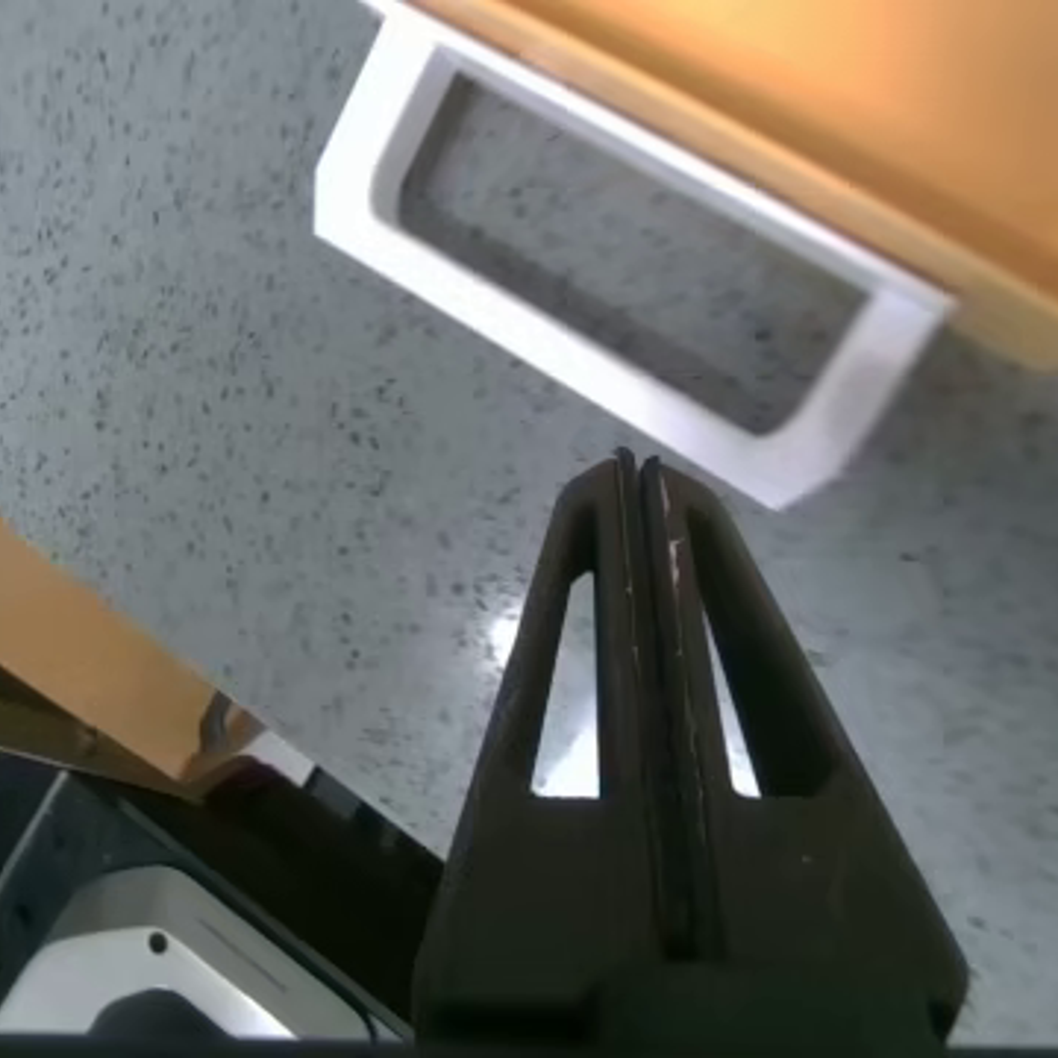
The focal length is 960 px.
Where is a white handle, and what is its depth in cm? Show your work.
Position in the image: (780, 465)
Opposite edges: (346, 114), (879, 413)
Span in the image = √((879 − 346)² + (413 − 114)²) = 611 px
True span ≈ 14.4 cm
Depth = focal length × true span ÷ span in the image = 960 × 14.4 ÷ 611 = 22.6 cm
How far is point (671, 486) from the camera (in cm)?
11.5
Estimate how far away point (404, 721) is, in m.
0.273
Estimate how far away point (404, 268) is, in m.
0.231
